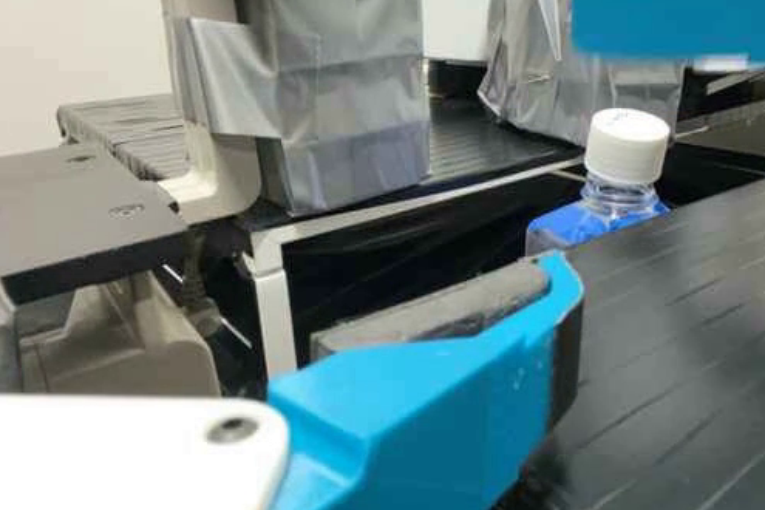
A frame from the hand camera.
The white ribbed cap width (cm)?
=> 3.8 cm
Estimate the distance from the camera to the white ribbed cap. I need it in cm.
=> 32.7 cm
